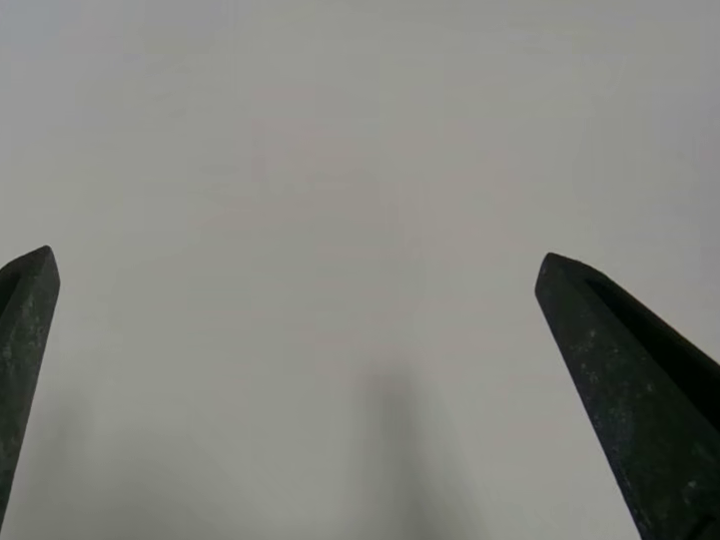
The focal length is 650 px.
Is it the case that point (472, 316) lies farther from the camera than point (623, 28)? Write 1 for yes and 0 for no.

0

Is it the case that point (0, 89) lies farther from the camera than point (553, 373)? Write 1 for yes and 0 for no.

1

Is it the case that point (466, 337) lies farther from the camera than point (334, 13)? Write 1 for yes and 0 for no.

0

